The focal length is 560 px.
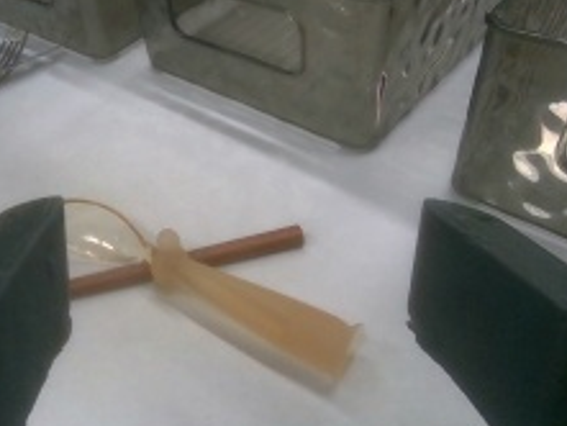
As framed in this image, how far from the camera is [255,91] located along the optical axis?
0.28m

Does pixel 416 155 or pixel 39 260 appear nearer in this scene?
pixel 39 260

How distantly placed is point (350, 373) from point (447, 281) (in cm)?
10.5

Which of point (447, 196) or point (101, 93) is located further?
point (101, 93)

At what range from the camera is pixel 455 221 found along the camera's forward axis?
9.7 cm

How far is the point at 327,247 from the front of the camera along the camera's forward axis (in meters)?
0.23

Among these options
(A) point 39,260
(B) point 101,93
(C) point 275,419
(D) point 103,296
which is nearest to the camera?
(A) point 39,260

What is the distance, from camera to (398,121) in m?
0.28

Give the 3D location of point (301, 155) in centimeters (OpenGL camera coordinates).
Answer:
(0.7, 2.7, -26.8)

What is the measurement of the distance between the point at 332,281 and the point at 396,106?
3.67 inches

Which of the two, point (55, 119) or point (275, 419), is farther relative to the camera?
point (55, 119)

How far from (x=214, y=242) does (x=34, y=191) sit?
0.320 ft

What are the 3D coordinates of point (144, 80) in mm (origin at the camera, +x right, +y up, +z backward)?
(-81, 77, -316)

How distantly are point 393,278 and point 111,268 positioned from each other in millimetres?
110

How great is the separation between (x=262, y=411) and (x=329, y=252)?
0.230ft

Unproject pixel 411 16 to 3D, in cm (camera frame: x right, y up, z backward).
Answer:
(5.1, 7.9, -23.4)

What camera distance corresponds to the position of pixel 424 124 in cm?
28.0

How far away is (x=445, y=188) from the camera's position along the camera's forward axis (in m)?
0.25

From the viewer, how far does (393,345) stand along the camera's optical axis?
201mm

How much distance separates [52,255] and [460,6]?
24.6 cm

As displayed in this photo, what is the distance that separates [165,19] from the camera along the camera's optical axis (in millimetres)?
287

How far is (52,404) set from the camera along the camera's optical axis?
0.605 ft

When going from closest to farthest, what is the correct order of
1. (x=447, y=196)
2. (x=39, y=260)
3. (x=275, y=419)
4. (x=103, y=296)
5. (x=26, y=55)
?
(x=39, y=260) → (x=275, y=419) → (x=103, y=296) → (x=447, y=196) → (x=26, y=55)
